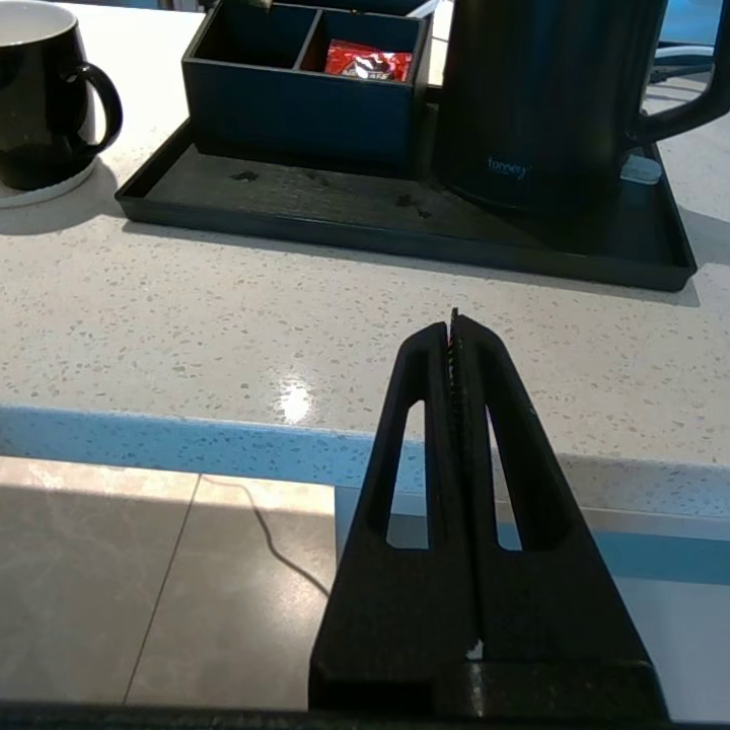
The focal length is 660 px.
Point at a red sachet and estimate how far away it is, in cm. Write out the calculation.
Position in the image: (382, 64)
Edge pixels: (328, 56), (409, 68)
Span in pixels = sqrt((409 - 328)**2 + (68 - 56)**2) = 82 px
True span ~ 6.1 cm
Depth = focal length * true span / span in pixels = 660 * 6.1 / 82 = 49.1 cm
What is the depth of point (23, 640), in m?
0.998
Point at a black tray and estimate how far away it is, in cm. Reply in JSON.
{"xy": [594, 239], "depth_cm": 39.5}
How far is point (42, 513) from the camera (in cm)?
114.5
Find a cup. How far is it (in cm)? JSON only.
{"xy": [13, 77], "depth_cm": 37.5}
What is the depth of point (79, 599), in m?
1.042
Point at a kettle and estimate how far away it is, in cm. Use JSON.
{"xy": [540, 128], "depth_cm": 39.7}
